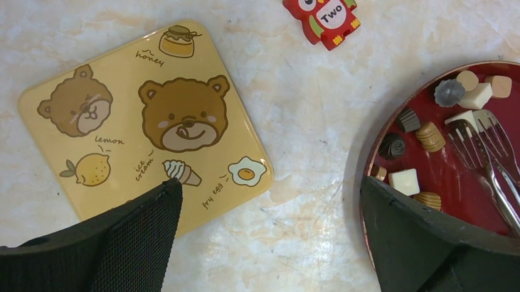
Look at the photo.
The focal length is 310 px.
If one arm comes in from the left edge of the photo and another from the right, which arm is farther from the bear-printed tan lid, right or left?
=> right
Sweeping your eyes across from the left edge, would the bear-printed tan lid be seen after or before the midpoint?
=> before
